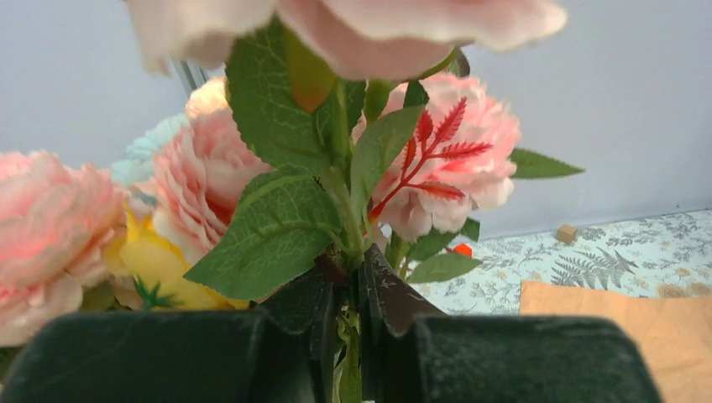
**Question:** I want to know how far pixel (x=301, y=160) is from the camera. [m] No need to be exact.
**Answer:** 0.10 metres

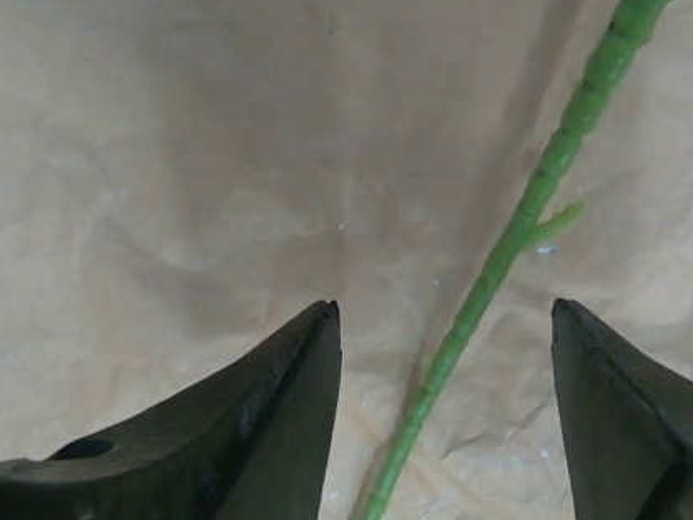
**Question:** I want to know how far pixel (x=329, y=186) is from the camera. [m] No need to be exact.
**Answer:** 0.15 metres

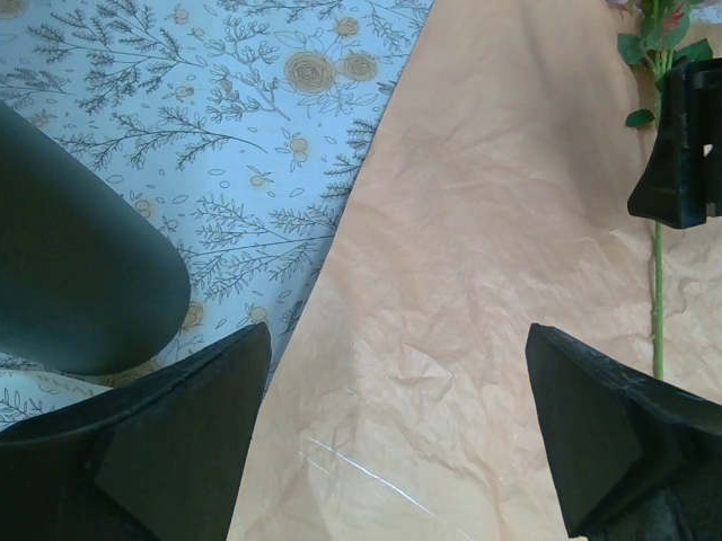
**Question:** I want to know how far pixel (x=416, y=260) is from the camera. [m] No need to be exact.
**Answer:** 0.34 metres

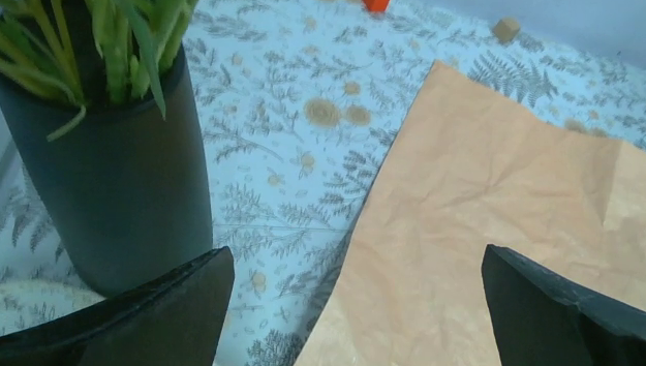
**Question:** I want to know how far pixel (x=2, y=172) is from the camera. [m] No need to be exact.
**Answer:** 0.38 metres

